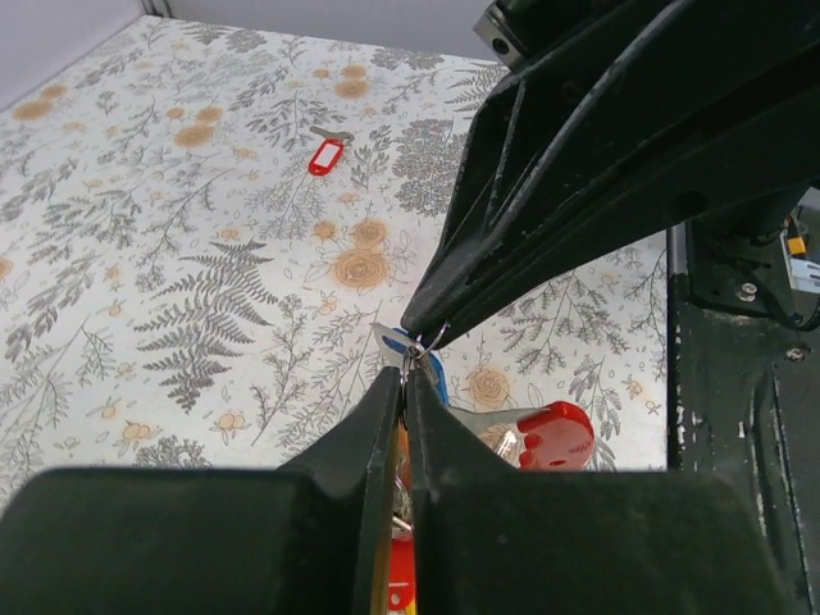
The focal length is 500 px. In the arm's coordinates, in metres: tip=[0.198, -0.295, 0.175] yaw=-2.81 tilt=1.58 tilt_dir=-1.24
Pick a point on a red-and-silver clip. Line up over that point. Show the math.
Red-and-silver clip: pixel (331, 147)
Spot straight below the gripper: (410, 538)
Gap right in the image ≈ -0.077 m
Gap up in the image ≈ 0.357 m
Image right, in the arm's axes = (cos(yaw), sin(yaw)) = (cos(-2.81), sin(-2.81)) = (-0.946, -0.326)
Image up, in the arm's axes = (-sin(yaw), cos(yaw)) = (0.326, -0.946)
Move = gap right * image right + gap up * image up = -0.077 * (-0.946, -0.326) + 0.357 * (0.326, -0.946) = (0.189, -0.313) m
Target = tip + move = (0.198, -0.295) + (0.189, -0.313) = (0.387, -0.608) m
Length of the move = sqrt(0.189^2 + (-0.313)^2) = 0.366 m
Already lined up (within 0.02 m)? 0.366 >= 0.02, so no
